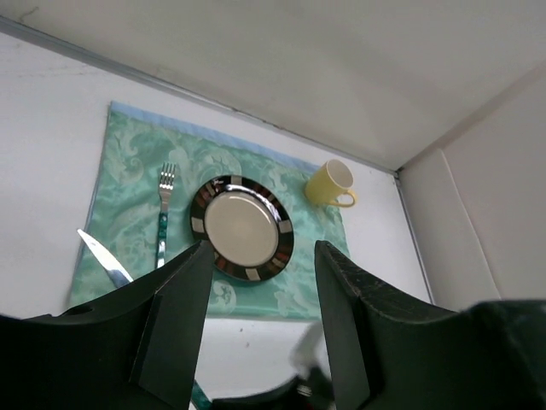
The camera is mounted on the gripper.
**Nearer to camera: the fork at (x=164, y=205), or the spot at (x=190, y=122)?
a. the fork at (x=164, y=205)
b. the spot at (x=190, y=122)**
a

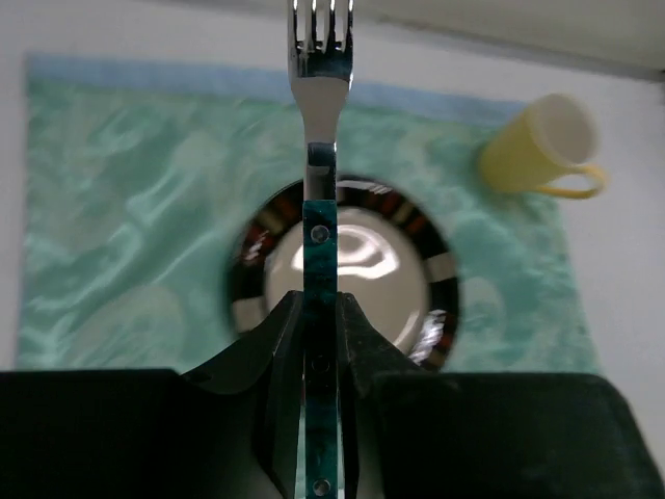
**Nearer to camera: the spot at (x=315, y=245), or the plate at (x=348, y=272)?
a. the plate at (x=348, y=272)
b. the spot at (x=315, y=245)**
b

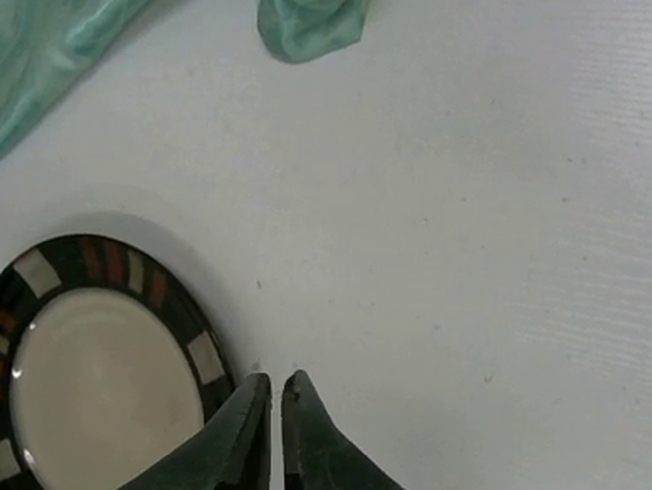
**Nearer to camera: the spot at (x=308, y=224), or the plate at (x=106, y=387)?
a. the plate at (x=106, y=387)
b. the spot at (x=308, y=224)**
b

